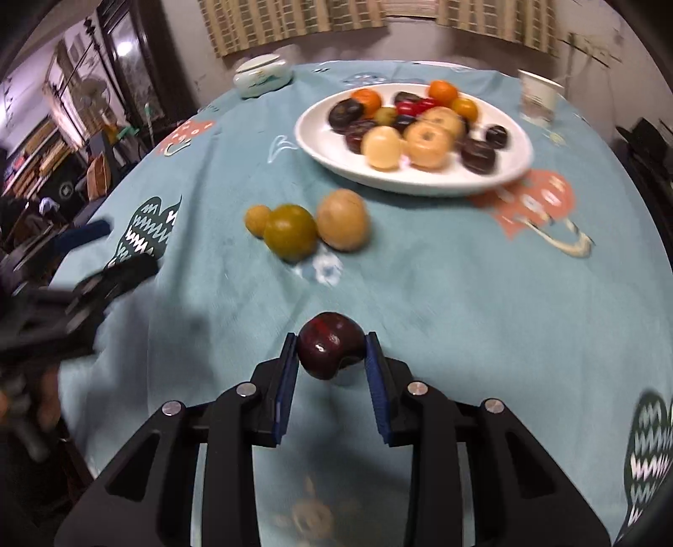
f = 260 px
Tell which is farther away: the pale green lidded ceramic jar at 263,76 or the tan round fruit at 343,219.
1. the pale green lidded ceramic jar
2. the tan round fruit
1.
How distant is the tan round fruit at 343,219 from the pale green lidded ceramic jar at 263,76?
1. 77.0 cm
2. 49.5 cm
2.
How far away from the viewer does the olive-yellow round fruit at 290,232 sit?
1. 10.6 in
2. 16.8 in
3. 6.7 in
3.
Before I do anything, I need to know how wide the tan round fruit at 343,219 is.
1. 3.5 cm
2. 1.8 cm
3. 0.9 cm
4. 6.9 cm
1.
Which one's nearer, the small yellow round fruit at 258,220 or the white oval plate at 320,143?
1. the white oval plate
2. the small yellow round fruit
2.
